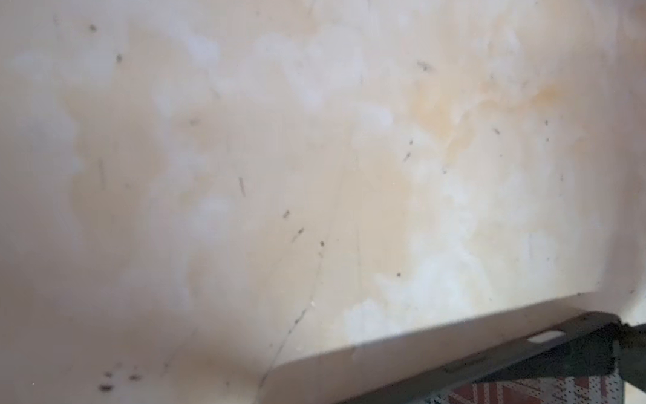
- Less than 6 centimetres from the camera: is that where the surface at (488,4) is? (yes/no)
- no
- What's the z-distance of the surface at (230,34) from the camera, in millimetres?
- 91 millimetres
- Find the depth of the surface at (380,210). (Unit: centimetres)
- 10.8 centimetres
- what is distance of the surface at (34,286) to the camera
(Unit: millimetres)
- 71 millimetres
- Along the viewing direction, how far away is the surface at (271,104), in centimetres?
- 9.4 centimetres
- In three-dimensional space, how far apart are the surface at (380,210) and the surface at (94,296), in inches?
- 2.7 inches
